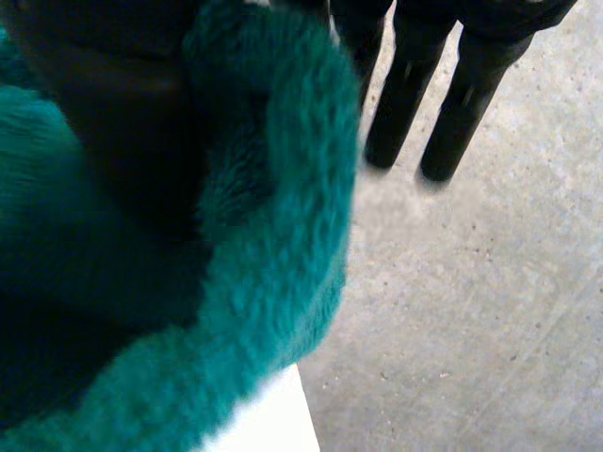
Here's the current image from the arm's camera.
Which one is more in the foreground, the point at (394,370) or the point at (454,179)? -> The point at (454,179).
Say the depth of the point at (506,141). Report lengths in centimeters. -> 52.6 cm.
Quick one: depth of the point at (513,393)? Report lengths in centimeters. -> 68.0 cm.
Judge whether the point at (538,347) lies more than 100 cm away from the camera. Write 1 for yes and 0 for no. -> 0
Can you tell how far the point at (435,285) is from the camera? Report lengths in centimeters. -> 57.9 cm.
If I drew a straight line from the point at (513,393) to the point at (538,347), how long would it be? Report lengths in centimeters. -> 10.0 cm.
